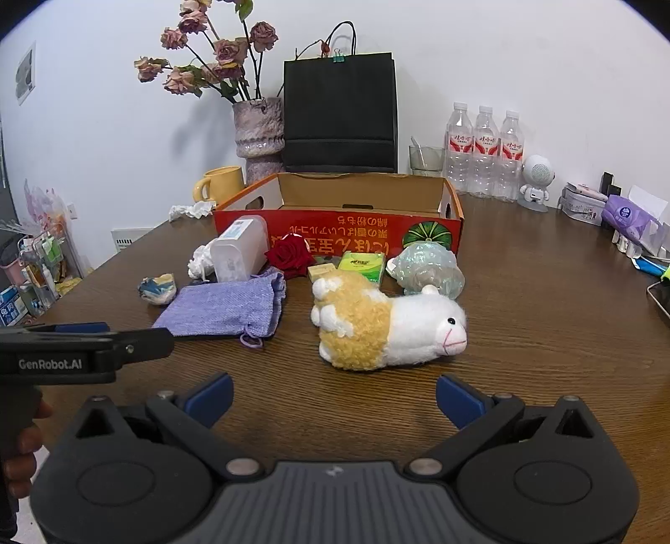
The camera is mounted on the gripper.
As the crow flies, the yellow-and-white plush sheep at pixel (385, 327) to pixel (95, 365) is 189 mm.
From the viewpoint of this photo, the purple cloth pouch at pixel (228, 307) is 296 mm away.
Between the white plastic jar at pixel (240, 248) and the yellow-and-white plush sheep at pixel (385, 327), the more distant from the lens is the white plastic jar.
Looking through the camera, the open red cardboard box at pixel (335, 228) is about 374 mm away.
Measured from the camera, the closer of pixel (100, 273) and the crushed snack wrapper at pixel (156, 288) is the crushed snack wrapper at pixel (156, 288).
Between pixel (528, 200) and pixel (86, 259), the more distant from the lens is pixel (86, 259).
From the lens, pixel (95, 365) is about 122 mm away.
